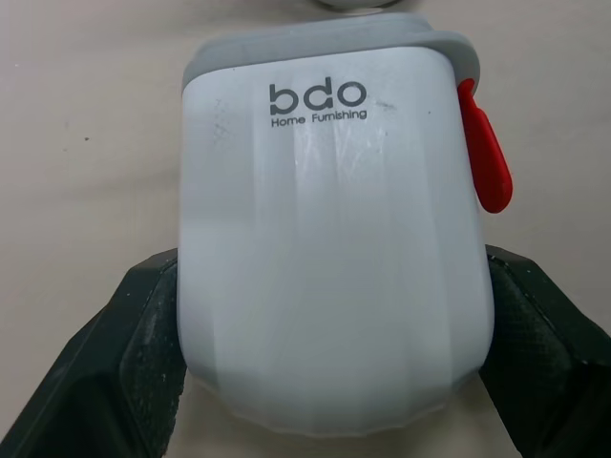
i need the depth for the white soap case lid at (328, 247)
Use m. Roughly is fine. Answer in a sentence.
Answer: The white soap case lid at (328, 247) has a depth from the camera of 0.07 m.
From the camera, how far is the spot at pixel (563, 128) in m? Roughly is fine. Answer in a sentence.
Answer: The distance between the lens and the spot at pixel (563, 128) is 0.12 m.
Kindly provide the distance between the spot at pixel (439, 50) and the white soap case lid at (328, 247). Use m. Roughly is fine. Answer in a sentence.
Answer: The actual distance between the spot at pixel (439, 50) and the white soap case lid at (328, 247) is close to 0.05 m.
Distance of the spot at pixel (309, 416) relative to the spot at pixel (416, 387) in m? Roughly is fine. Answer in a sentence.
Answer: Taking depth into account, the spot at pixel (416, 387) and the spot at pixel (309, 416) are 0.02 m apart.
In three-dimensional space, how far apart are the spot at pixel (390, 391) and the spot at pixel (563, 128) in m? Roughly is fine. Answer in a sentence.
Answer: In the real scene, the spot at pixel (390, 391) and the spot at pixel (563, 128) are separated by 0.10 m, point to point.
i need the depth for the spot at pixel (309, 416)
Use m. Roughly is fine. Answer in a sentence.
Answer: The distance from the camera to the spot at pixel (309, 416) comes out to 0.06 m.
Is it the case that the spot at pixel (439, 50) lies farther from the camera than the spot at pixel (416, 387)? True or false?
Answer: True.
